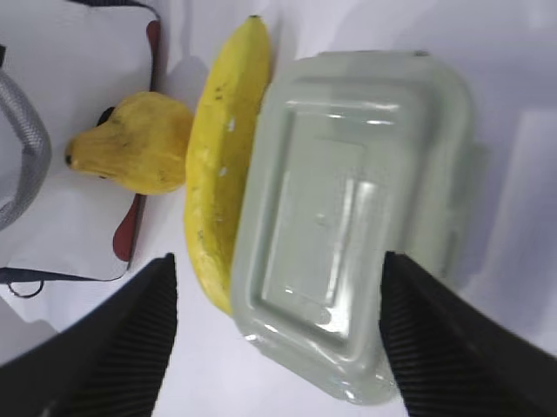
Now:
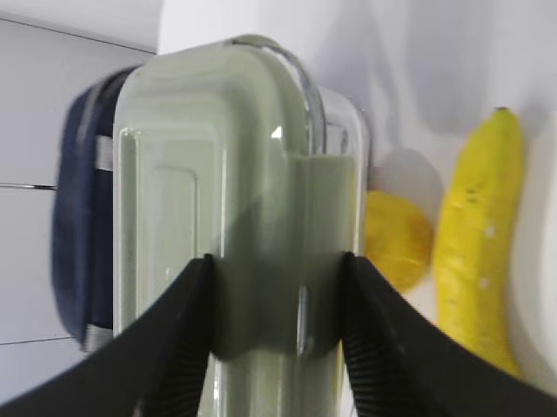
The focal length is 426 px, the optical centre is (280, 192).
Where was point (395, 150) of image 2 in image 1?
[184, 58]
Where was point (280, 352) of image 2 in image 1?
out of view
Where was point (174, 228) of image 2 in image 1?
out of view
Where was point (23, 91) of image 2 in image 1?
out of view
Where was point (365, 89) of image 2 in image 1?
out of view
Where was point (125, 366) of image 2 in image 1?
on the gripper
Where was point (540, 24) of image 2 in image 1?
out of view
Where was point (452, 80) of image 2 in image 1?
out of view
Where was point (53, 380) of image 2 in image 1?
on the gripper
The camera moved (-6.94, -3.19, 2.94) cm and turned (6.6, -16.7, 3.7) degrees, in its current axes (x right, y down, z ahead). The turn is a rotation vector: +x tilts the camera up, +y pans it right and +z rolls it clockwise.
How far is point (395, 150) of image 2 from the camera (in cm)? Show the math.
Match in image 1: (184, 58)
Lens distortion: small
Without the rotation = (184, 58) rotated by (-6.6, 16.7, -3.7) degrees = (304, 115)
Shift in x = 304 − 395 = -91 px
Pixels from centre = 304 − 280 = 24 px
Depth = (focal length × move right − pixels from centre × move ahead) ÷ shift = (426 × (-6.94) − 24 × 2.94) ÷ (-91) = (-2956.44 − 70.56) ÷ (-91) = -3027 ÷ (-91) = 33.3 cm
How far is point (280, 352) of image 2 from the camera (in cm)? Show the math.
Match in image 1: out of view, so can't triangulate
Depth ≈ 10.2 cm
